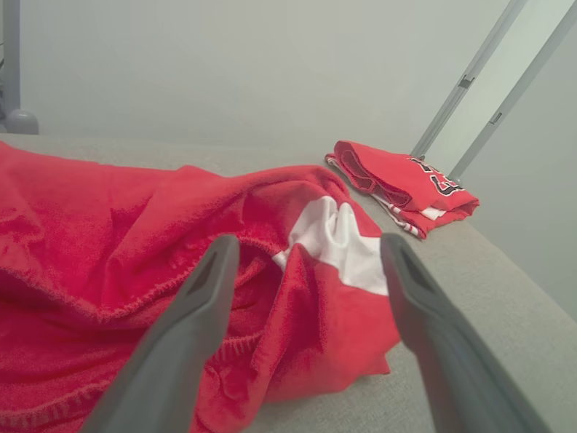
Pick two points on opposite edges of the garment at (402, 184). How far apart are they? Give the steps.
Real size: about 18.8 cm
Edges: (342, 140), (451, 221)
Size in the image = sqrt((451 - 342)^2 + (221 - 140)^2) = 136 px
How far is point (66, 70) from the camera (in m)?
0.500
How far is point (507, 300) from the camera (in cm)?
40.0
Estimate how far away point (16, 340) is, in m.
0.143
